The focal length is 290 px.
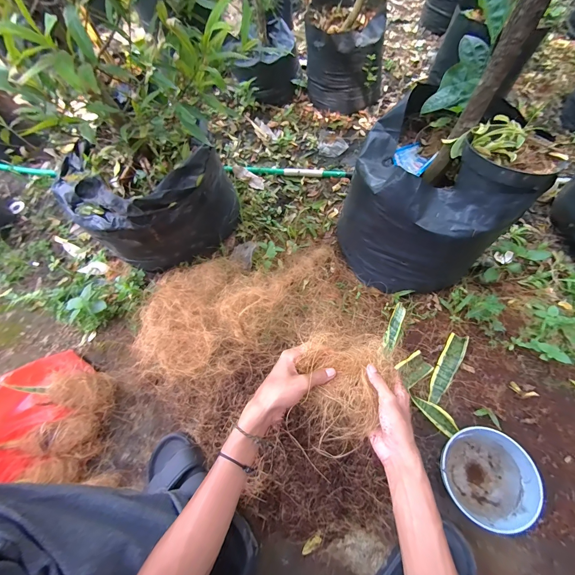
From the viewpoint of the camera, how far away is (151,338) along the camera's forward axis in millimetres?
635

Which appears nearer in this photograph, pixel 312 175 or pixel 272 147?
pixel 312 175

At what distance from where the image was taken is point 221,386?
23.65 inches

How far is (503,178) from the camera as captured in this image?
0.45 metres

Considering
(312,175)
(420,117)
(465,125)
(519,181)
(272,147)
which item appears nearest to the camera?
(519,181)

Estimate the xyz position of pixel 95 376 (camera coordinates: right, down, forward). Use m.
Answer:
(-0.416, 0.195, 0.630)

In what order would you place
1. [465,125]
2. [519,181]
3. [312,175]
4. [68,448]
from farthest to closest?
[312,175]
[68,448]
[465,125]
[519,181]

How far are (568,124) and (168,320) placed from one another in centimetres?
140.9

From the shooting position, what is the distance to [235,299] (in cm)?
65.5

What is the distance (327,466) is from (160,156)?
750mm

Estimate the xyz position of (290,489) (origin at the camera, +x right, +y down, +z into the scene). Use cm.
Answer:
(0.5, 36.7, 52.1)

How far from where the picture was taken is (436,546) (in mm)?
297

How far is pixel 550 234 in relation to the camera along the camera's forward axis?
0.80 metres

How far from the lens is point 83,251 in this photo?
2.946 ft

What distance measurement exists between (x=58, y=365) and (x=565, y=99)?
1.80 m

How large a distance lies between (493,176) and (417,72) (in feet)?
3.51

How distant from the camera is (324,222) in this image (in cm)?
86.0

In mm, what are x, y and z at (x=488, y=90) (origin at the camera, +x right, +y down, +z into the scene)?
(313, -306, 457)

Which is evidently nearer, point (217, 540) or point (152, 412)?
point (217, 540)

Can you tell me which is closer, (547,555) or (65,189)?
(547,555)

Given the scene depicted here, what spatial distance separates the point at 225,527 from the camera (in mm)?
328

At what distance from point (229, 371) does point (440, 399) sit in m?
0.44

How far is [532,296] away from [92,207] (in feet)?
3.48
